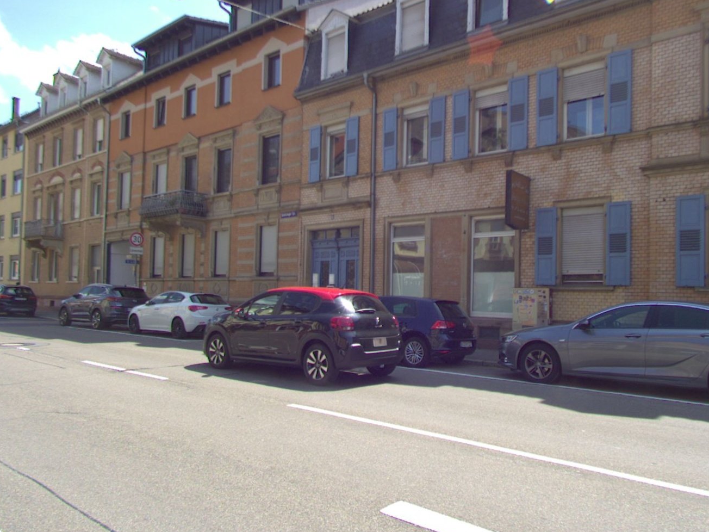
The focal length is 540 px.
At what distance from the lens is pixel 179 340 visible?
15922 mm

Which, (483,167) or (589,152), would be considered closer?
(589,152)

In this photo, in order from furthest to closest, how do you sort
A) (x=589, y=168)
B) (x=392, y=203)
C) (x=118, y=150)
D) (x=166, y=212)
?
(x=118, y=150) > (x=166, y=212) > (x=392, y=203) > (x=589, y=168)

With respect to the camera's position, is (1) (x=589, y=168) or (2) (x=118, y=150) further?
(2) (x=118, y=150)

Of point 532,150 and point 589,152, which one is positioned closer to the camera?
point 589,152

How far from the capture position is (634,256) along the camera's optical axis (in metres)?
11.6

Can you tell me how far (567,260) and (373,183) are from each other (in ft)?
20.8

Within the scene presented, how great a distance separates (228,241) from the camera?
2143cm

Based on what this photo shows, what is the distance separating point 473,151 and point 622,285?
5.16 m

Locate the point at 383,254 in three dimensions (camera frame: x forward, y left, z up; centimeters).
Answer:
(1628, -88, 33)

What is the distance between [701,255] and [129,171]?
24845 mm

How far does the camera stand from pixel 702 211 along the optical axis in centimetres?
1064

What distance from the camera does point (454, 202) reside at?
579 inches

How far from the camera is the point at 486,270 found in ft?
49.6

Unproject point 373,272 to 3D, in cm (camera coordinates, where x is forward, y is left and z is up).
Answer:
(1644, -60, -19)

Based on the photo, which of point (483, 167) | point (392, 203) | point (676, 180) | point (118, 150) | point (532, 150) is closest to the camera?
point (676, 180)

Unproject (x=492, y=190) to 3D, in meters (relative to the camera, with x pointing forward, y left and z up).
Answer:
(13.96, -3.59, 1.90)

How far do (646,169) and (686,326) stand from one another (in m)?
4.89

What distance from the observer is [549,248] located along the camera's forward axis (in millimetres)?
12803

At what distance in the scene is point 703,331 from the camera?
7539 mm

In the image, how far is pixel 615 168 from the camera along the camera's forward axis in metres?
11.9

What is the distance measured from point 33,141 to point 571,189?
34.4 m

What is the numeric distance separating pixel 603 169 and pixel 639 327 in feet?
17.3
